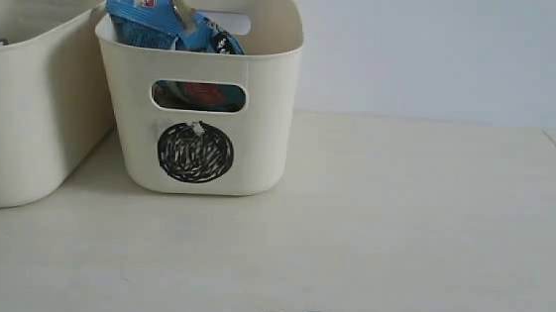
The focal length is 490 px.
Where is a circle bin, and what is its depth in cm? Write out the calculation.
Pixel: (244, 160)
Endpoints: (112, 98), (293, 98)
Size in the image = 293 - 112 = 181 px
True size ~ 15.7 cm
Depth = focal length * true size / size in the image = 490 * 15.7 / 181 = 42.5 cm
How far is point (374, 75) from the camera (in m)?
0.63
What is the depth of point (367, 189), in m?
0.51
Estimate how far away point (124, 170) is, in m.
0.51
